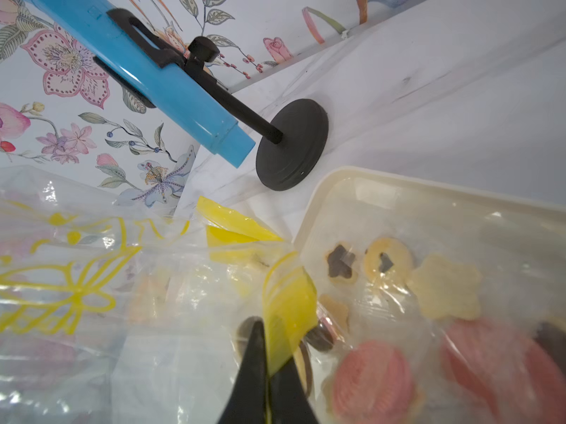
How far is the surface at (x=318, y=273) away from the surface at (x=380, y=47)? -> 21.1 cm
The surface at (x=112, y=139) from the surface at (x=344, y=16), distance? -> 53.2 cm
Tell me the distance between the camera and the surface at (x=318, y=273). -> 20.2 cm
